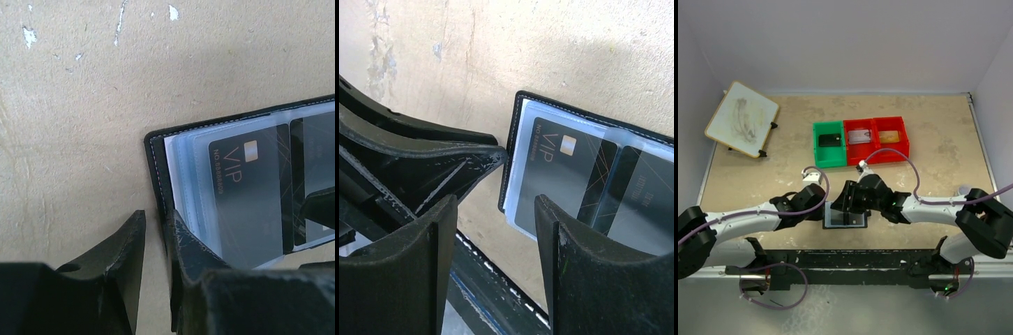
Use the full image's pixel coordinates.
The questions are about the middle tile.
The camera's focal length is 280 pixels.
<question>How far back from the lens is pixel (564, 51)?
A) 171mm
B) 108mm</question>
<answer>A</answer>
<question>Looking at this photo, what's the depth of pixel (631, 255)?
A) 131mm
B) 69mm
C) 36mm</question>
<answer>B</answer>
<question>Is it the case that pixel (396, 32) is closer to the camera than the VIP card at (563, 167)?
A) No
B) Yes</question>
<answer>A</answer>
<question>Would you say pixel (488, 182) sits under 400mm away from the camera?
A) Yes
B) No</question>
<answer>A</answer>
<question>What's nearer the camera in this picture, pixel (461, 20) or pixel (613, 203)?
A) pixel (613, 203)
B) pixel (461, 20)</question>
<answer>A</answer>
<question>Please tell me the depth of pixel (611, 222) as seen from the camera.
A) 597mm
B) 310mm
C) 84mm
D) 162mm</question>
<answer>D</answer>
